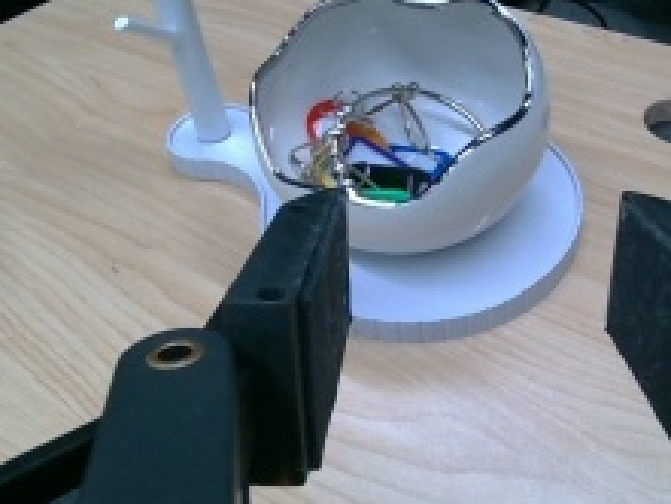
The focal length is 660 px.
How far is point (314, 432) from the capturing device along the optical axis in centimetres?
8.2

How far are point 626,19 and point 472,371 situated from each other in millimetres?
1736

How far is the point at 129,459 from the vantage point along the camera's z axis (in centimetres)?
5.9

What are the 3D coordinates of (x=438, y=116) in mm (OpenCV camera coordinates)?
(56, -73, 350)

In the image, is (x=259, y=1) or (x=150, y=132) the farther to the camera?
(x=259, y=1)

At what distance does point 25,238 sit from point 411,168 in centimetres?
22.7

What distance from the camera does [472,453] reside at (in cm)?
26.0

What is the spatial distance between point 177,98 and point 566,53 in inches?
10.91

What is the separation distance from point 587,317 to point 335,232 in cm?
22.9

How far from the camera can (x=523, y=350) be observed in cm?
28.6

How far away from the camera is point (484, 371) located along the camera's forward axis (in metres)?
0.283

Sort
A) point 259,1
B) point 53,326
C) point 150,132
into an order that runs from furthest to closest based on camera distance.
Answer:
point 259,1 → point 150,132 → point 53,326

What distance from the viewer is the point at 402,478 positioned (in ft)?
0.849

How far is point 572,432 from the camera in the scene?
0.257 m

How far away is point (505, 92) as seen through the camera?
12.89 inches

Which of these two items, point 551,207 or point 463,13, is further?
point 551,207

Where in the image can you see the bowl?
(423, 183)

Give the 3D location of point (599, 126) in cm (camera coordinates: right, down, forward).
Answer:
(16.3, -7.7, 38.6)
